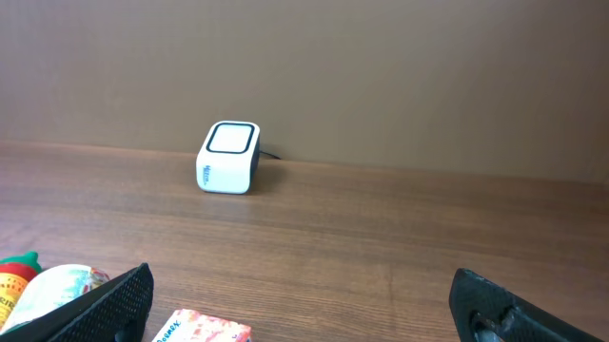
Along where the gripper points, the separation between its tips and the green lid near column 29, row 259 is 0.170 m.
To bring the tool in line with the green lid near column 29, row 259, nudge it left.
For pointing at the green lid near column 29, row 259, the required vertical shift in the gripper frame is down.
